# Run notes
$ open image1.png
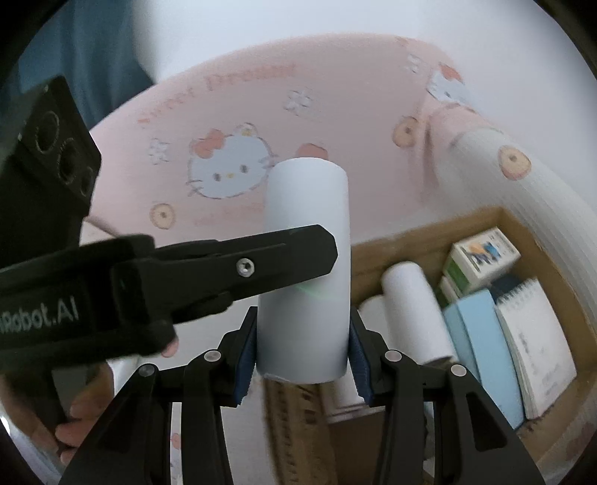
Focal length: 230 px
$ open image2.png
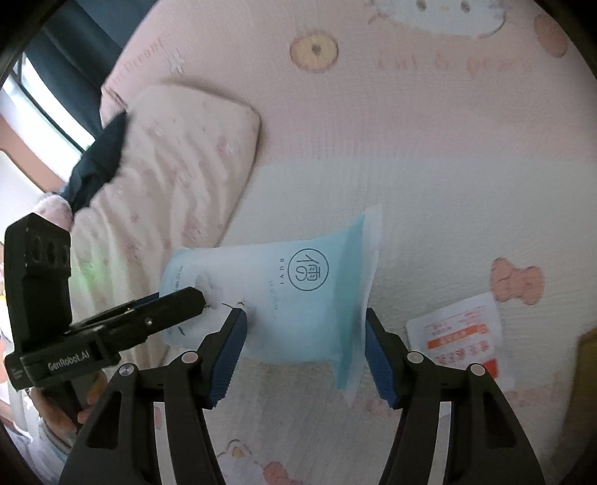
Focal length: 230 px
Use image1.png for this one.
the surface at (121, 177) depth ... 37.9 cm
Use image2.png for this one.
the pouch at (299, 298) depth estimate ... 12.9 cm
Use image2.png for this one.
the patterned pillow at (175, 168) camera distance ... 26.7 cm
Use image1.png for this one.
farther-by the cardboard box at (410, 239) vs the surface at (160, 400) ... 12.8 cm
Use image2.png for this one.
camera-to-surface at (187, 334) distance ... 14.2 cm
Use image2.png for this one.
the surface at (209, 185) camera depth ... 27.0 cm
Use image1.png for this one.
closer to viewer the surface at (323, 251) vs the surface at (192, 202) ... the surface at (323, 251)
